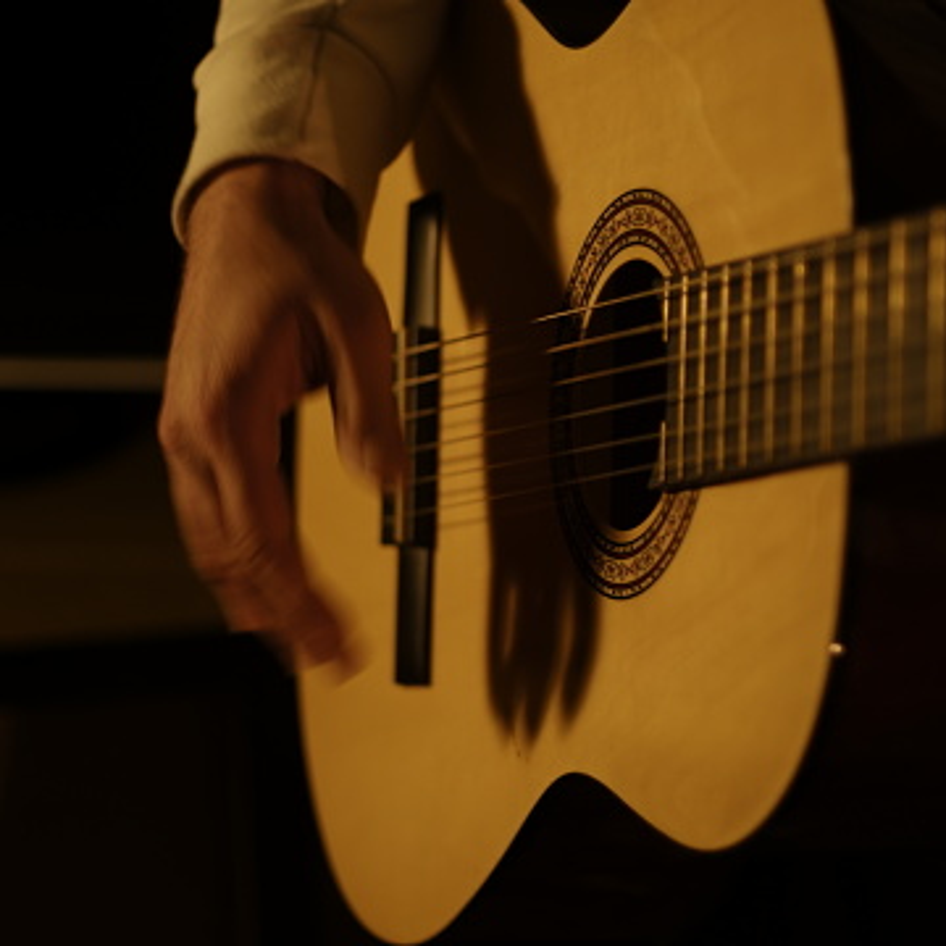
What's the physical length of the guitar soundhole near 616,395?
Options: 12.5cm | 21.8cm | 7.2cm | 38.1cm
12.5cm
